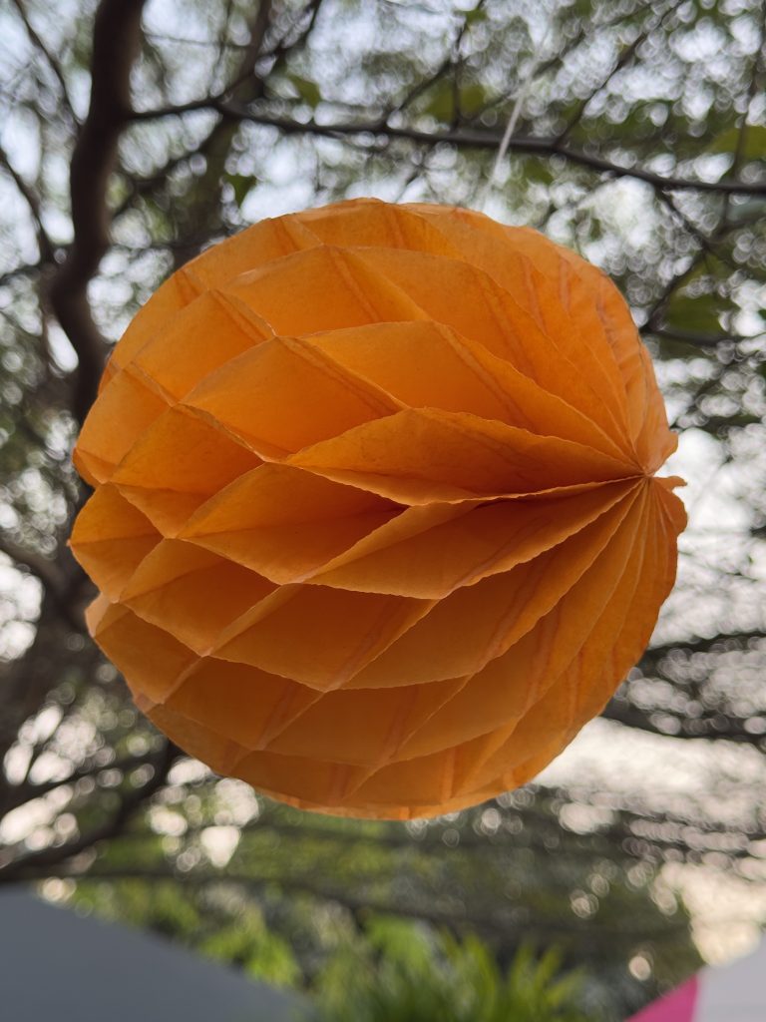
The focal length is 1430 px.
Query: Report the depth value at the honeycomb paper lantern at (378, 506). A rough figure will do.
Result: 46 centimetres
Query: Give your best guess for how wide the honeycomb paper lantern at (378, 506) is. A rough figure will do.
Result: 19 centimetres
